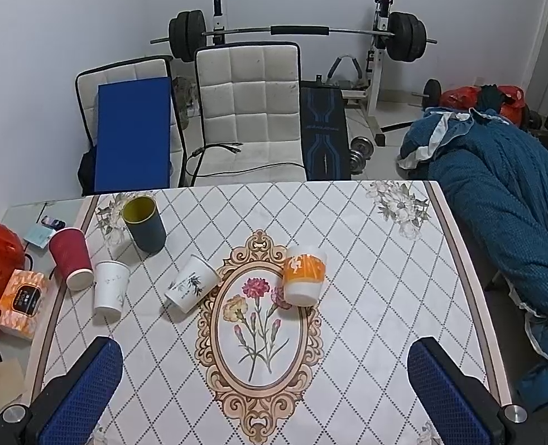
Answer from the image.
Query: What's the range from the camera to the surface at (71, 83)? Report lengths in meters.
Result: about 1.14m
Query: How far is the surface at (93, 52) from where the picture was taken? Report lengths in meters.
Result: about 1.28m
Query: If I'm looking through this camera, how far away is the surface at (295, 136)? Report lengths in meters.
Result: about 1.43m
Query: distance from camera to the surface at (190, 356)? Report lengths in meters.
Result: about 0.55m
Query: between the surface at (282, 135) and the surface at (274, 24) which is further from camera
Result: the surface at (274, 24)
Query: So how far away from us is the surface at (506, 228) in this picture? Report lengths in meters.
Result: about 1.19m
